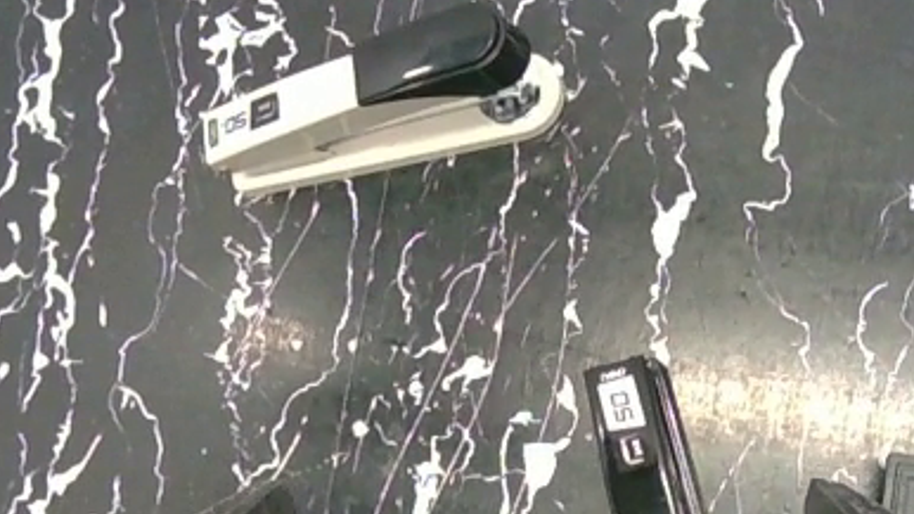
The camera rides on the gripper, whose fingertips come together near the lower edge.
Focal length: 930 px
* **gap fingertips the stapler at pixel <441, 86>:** 10 inches.
